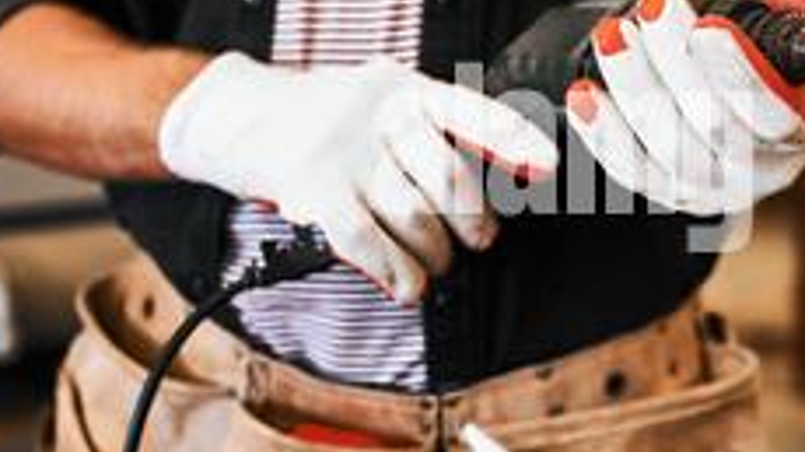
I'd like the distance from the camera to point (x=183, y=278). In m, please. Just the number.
1.260
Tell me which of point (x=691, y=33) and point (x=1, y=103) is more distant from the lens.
point (x=1, y=103)
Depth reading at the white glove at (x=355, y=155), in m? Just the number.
1.119
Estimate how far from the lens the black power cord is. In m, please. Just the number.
1.169
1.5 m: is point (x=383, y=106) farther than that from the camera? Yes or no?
No.
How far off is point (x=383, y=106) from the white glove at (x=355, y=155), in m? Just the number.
0.029
